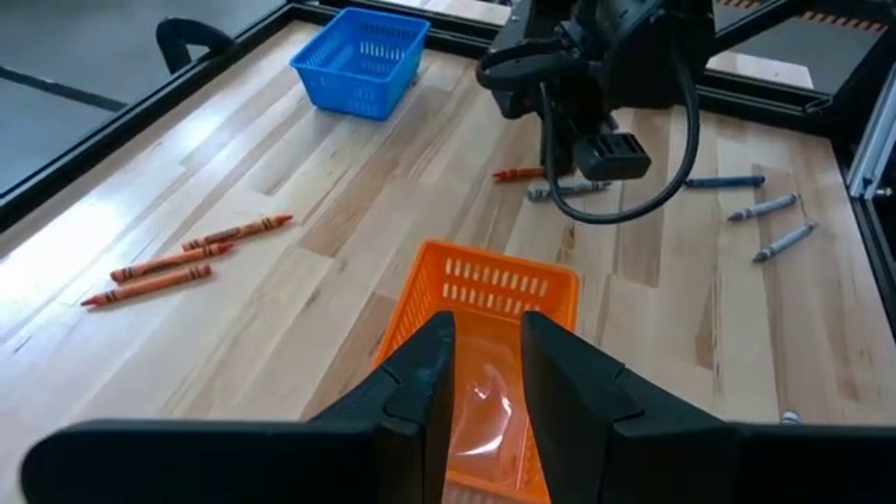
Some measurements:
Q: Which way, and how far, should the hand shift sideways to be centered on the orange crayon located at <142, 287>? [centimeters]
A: left 25
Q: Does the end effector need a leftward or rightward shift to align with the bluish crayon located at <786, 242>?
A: right
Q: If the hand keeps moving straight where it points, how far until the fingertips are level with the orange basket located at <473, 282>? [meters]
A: 0.21
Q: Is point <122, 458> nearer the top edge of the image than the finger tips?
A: no
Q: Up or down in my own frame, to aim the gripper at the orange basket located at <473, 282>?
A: down
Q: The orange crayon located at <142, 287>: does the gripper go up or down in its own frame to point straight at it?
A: down
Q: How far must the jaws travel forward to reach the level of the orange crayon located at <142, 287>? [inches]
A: 9
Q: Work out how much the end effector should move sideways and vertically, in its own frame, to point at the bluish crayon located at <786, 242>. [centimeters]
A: right 30 / down 7
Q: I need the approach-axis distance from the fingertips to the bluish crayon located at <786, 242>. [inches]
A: 12
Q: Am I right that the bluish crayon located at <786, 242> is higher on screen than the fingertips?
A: yes
